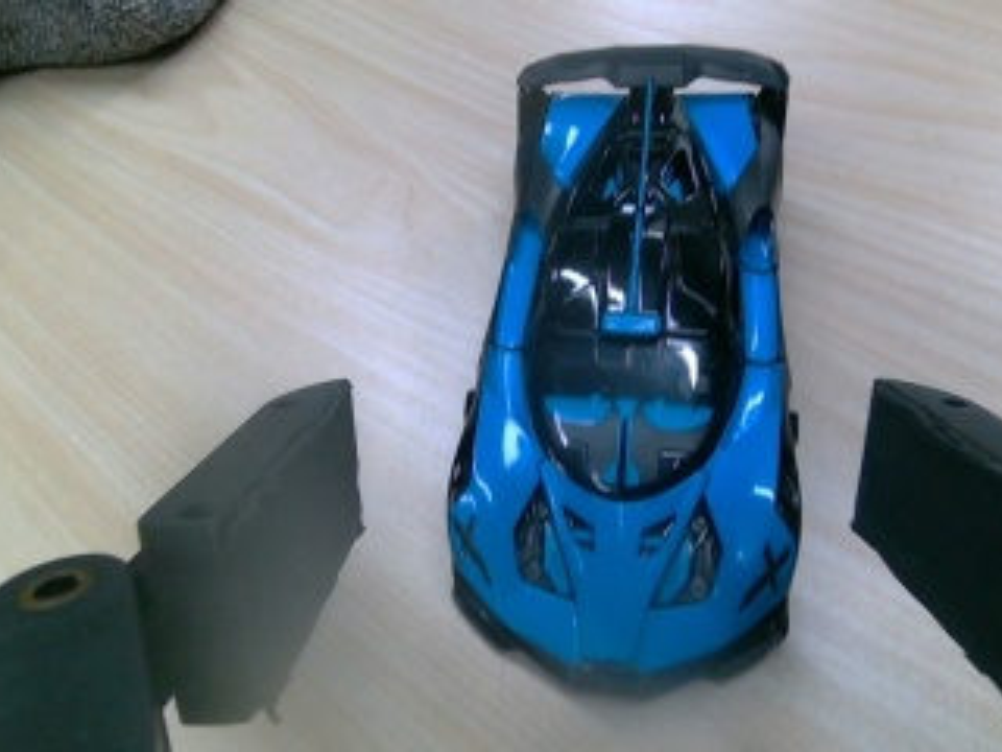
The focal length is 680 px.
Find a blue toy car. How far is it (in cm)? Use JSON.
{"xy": [627, 484], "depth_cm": 13.0}
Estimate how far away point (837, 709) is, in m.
0.129
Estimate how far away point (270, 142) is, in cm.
22.6
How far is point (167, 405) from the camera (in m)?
0.178
